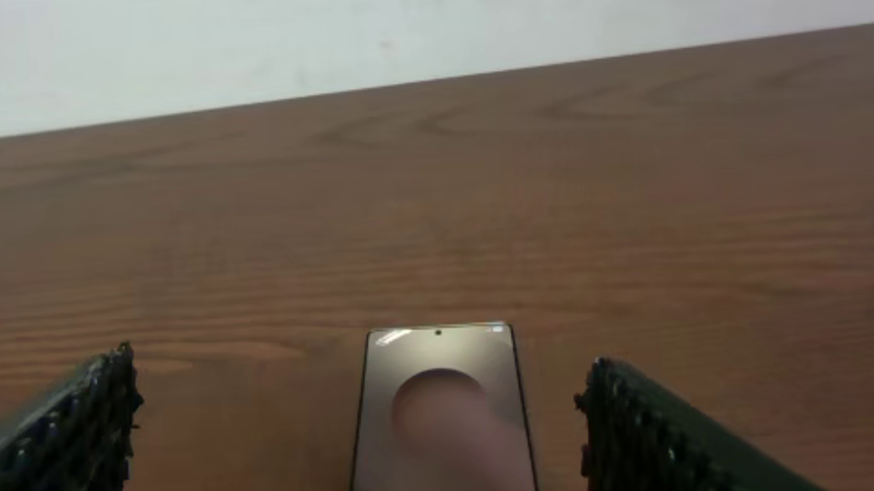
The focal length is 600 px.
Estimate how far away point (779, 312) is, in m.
0.306
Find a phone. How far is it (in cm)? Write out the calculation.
Position in the image: (444, 457)
Endpoints: (360, 415), (524, 415)
Size in the image = 524 - 360 = 164 px
Real size: about 7.7 cm
Distance from the camera = focal length * real size / size in the image = 600 * 7.7 / 164 = 28.2 cm
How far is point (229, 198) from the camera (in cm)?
46.4
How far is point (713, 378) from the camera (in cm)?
27.8
